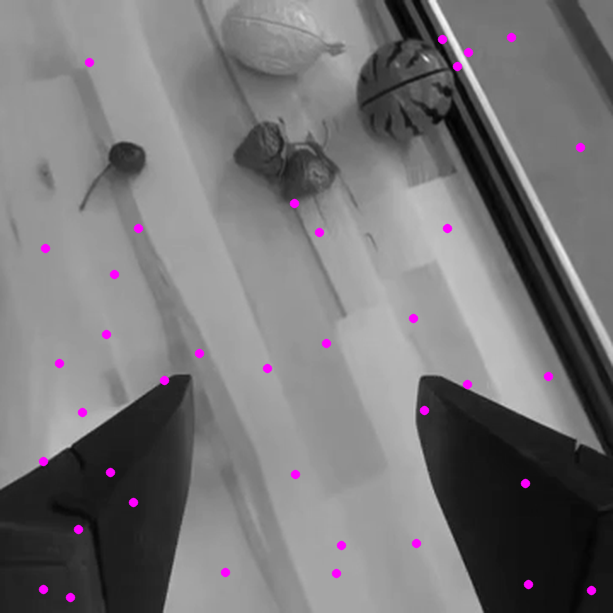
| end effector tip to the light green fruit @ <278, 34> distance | 30.9 centimeters |
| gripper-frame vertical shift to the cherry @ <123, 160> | up 1.8 centimeters |
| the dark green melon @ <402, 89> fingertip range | 28.9 centimeters |
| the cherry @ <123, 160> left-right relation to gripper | left |
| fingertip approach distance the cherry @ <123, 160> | 25.9 centimeters |
